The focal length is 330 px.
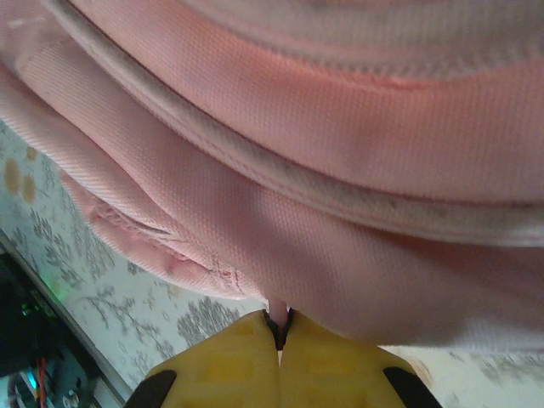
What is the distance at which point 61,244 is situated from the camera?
301 millimetres

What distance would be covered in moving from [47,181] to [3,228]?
0.392 ft

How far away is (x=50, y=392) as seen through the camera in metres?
0.31

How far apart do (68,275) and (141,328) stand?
10.7cm

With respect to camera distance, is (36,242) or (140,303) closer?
(140,303)

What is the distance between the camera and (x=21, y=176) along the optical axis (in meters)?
0.34

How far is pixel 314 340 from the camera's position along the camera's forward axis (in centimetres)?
7.4

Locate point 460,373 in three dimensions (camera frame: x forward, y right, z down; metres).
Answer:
(0.134, 0.076, 0.069)

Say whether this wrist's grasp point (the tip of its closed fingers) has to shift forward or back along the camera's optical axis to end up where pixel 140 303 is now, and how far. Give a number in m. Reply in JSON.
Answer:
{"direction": "forward", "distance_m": 0.150}

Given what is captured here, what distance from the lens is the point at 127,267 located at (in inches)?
9.85

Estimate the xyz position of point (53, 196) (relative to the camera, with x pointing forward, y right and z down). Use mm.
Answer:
(305, -204, -6)

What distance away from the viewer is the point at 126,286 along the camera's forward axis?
0.25 m

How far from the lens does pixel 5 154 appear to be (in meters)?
0.36

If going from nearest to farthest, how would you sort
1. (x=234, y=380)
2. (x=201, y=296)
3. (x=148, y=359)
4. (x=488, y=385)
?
1. (x=234, y=380)
2. (x=488, y=385)
3. (x=201, y=296)
4. (x=148, y=359)

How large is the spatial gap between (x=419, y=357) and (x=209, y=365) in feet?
0.37

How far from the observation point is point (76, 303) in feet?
0.96

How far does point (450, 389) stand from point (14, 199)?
420 millimetres

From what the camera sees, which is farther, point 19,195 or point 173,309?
point 19,195

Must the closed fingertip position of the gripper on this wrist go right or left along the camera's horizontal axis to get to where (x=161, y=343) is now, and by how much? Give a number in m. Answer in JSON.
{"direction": "left", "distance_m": 0.082}

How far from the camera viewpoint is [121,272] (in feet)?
0.83

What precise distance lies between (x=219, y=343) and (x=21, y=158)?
371 mm

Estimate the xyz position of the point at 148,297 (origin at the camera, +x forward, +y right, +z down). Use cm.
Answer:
(23.8, -9.1, 6.8)

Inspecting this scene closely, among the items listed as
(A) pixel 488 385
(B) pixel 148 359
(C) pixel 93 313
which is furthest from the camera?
(C) pixel 93 313

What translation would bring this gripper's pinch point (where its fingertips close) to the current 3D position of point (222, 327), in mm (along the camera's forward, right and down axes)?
(108, -33, 40)

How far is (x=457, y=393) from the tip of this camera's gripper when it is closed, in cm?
9.5

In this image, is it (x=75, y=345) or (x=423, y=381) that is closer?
(x=423, y=381)

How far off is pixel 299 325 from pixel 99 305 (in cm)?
25.0
